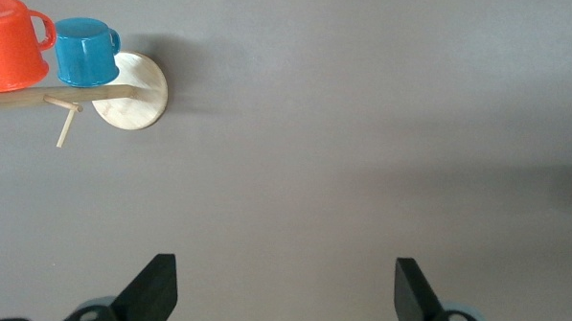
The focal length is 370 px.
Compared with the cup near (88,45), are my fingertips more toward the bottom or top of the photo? Bottom.
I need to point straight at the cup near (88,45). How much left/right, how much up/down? Left: 260 mm / up: 150 mm.
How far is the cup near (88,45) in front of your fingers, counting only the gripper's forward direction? ~299 mm.
